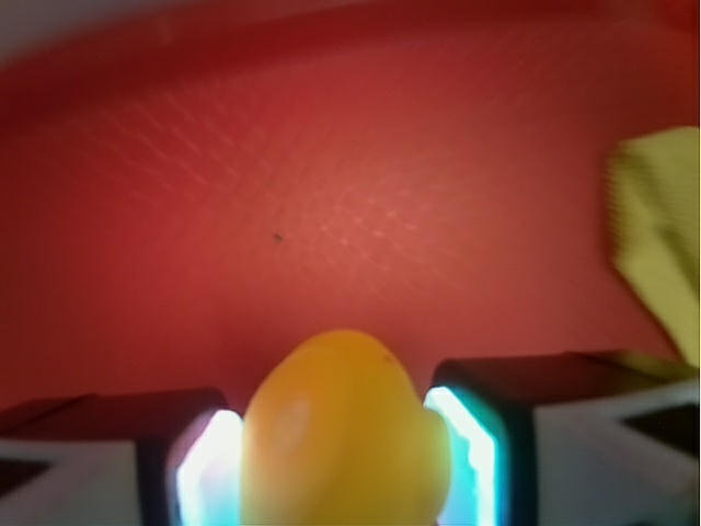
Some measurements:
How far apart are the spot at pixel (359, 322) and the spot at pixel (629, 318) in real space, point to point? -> 11.3 cm.
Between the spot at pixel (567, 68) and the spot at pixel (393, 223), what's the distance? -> 9.7 cm.
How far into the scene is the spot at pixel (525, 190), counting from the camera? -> 13.9 cm.
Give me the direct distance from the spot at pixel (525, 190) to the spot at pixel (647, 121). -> 6.8 cm.
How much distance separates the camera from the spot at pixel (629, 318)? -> 14.1 cm.
